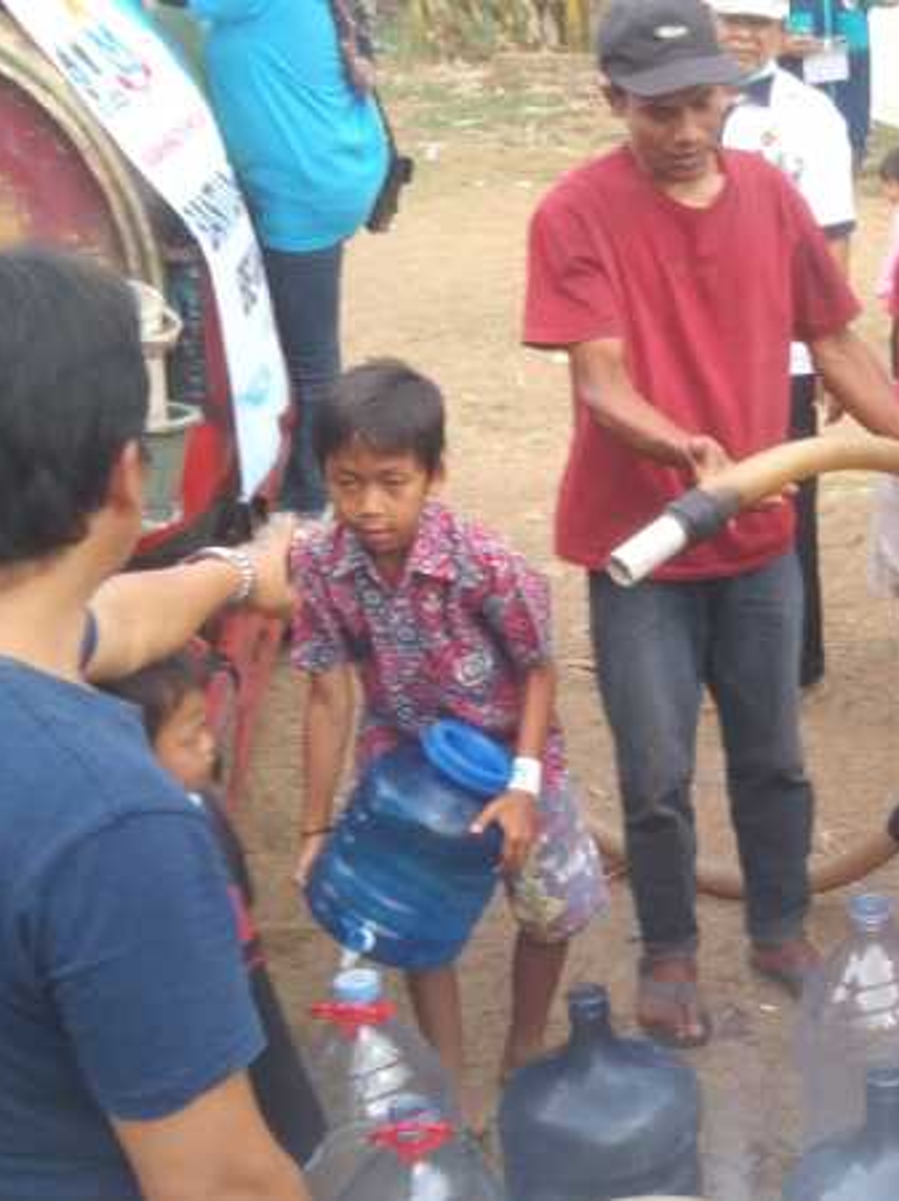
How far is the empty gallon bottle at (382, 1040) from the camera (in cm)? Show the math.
Opposite edges: (343, 966), (377, 1117)
True span ~ 23.4 cm
Apparent span = sqrt((377 - 343)**2 + (1117 - 966)**2) = 155 px
Focal length ~ 2340 px
Distance from the camera = focal length * true span / apparent span = 2340 * 23.4 / 155 = 353.3 cm
